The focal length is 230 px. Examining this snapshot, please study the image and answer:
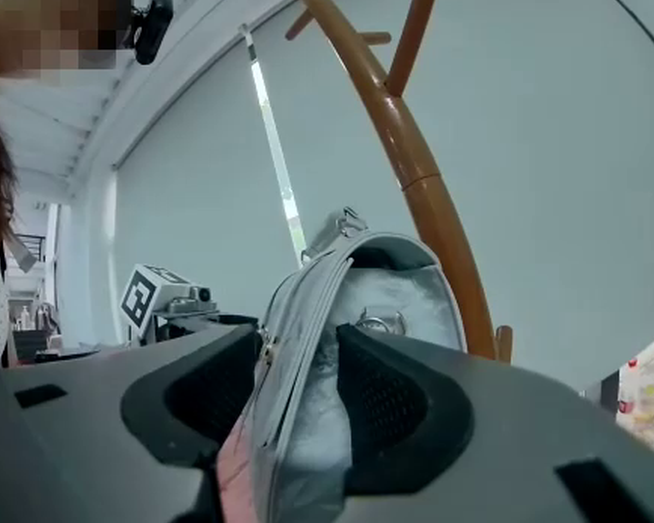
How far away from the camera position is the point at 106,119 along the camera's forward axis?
1.072m

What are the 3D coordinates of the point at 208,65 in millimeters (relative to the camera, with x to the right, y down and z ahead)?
(-698, -1164, 939)

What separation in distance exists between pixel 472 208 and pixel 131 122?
2.144 meters

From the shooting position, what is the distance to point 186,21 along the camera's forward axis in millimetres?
701

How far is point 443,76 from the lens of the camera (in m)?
0.544

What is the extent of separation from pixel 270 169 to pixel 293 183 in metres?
0.123

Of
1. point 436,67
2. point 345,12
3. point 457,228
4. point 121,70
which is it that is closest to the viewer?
point 457,228

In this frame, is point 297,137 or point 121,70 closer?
point 297,137

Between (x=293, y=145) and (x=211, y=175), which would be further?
(x=211, y=175)

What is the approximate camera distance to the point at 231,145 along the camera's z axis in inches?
33.84

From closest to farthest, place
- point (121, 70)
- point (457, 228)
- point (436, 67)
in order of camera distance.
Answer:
point (457, 228) → point (436, 67) → point (121, 70)

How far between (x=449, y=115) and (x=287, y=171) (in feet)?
1.841

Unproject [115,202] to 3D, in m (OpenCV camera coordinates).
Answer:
(-1.826, -0.429, 1.439)

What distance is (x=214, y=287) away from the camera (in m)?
0.899

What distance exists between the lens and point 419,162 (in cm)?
14.8

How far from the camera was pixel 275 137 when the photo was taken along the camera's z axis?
30.32 inches

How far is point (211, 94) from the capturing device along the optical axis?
0.928 m

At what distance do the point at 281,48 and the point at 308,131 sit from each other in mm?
535

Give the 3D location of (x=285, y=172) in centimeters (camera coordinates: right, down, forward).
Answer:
(-14.4, -31.3, 75.5)

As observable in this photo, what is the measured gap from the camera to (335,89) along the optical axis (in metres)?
0.673

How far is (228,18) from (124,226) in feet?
5.289

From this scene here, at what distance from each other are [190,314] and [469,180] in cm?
68.9

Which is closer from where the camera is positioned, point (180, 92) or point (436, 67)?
point (436, 67)
